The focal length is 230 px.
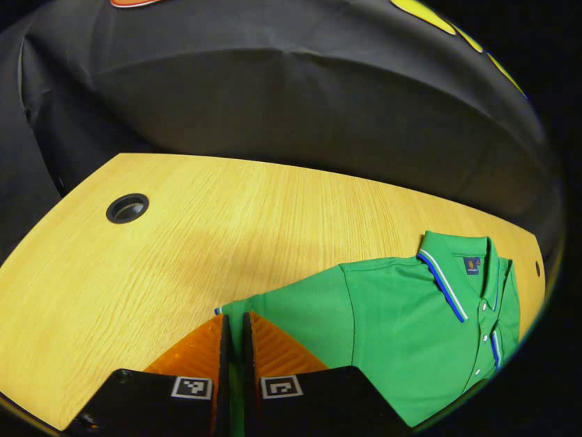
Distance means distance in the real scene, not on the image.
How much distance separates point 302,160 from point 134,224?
0.228m

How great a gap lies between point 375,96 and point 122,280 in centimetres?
32.7

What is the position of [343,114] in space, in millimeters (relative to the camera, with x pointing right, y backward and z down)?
(71, -241, -141)

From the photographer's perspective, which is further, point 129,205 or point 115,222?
point 129,205

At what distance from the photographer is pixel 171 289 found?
132mm

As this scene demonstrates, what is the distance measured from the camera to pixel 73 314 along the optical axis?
0.086 m

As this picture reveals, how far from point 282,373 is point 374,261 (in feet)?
0.474

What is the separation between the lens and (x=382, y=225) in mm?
226

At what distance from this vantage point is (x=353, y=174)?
0.306m

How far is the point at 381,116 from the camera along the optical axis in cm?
23.4

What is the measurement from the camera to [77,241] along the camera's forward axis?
0.432 ft

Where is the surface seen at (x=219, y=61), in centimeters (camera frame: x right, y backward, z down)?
(-6.9, -19.5, -21.7)

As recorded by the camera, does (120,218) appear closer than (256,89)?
Yes

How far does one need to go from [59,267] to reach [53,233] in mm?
60

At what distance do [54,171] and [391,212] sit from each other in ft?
2.096

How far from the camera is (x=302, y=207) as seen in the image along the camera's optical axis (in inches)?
8.80

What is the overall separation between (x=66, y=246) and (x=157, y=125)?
0.240 metres

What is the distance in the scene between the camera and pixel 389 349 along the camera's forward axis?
0.133 metres

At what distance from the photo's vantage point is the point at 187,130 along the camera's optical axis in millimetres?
272

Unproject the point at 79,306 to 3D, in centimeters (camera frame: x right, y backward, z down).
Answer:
(-14.6, -9.2, 7.3)

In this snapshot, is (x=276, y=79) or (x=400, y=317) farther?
(x=276, y=79)
